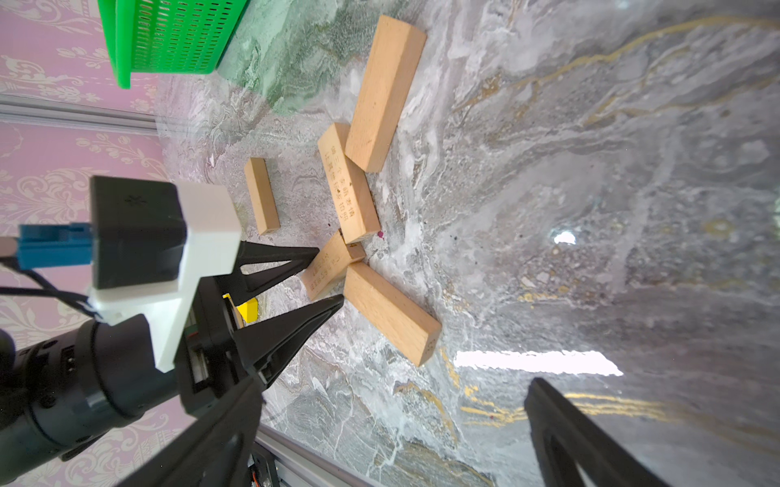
Depth-wise, along the approach, the green basket located at (163, 36) lies in front of the fingers by 258mm.
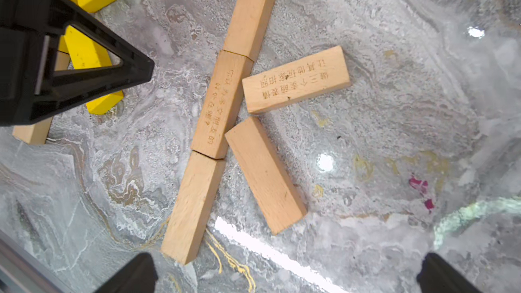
Depth-wise, along the approach, the plain wooden bar located at (203, 172) lies in front of the fingers by 103mm.
